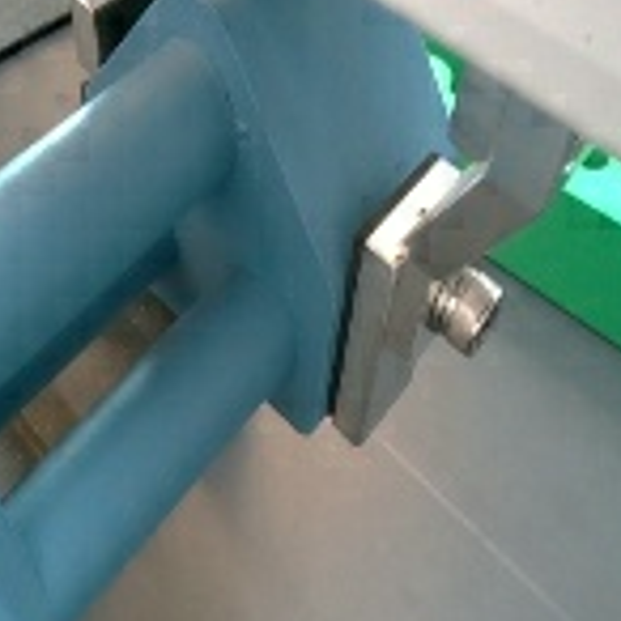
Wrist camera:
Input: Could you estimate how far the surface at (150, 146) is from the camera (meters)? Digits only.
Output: 0.118
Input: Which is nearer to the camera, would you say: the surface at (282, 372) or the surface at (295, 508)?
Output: surface at (282, 372)
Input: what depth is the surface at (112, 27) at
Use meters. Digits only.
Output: 0.158
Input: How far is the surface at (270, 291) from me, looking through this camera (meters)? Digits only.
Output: 0.139
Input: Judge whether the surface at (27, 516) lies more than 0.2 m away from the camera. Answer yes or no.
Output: No
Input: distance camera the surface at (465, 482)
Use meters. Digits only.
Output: 0.311
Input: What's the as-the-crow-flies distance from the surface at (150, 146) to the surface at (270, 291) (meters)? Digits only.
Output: 0.035
